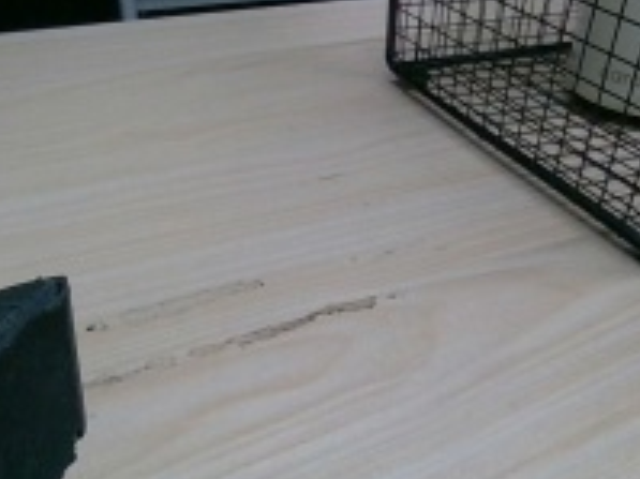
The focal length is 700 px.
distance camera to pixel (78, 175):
30.4 centimeters
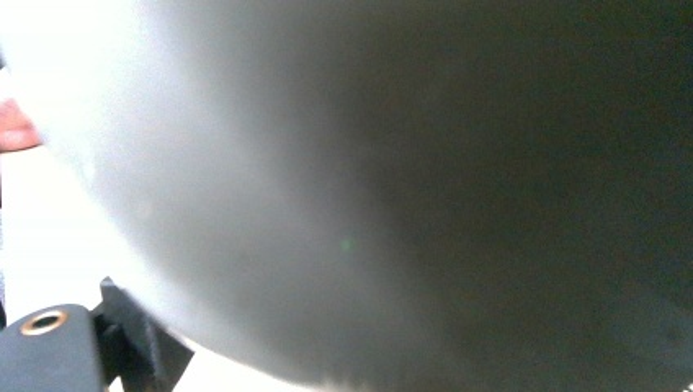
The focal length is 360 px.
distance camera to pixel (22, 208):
27.6 centimeters
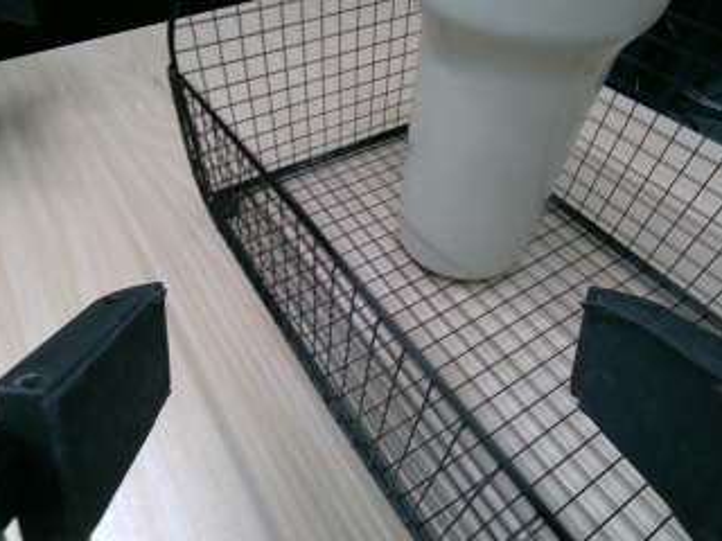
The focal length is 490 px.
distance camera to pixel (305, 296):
28.2 centimeters
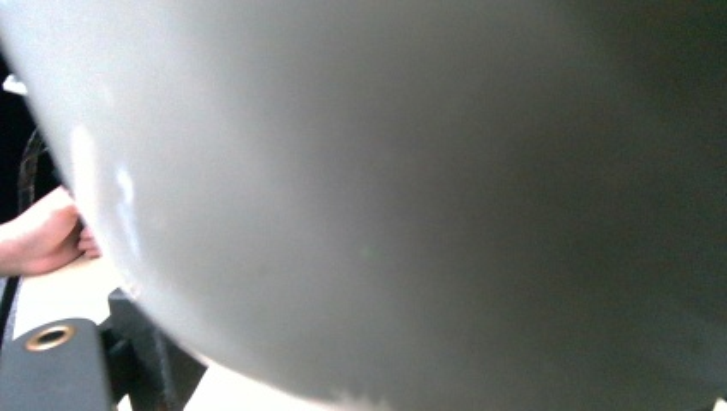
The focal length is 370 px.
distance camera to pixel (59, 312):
33.6 centimeters
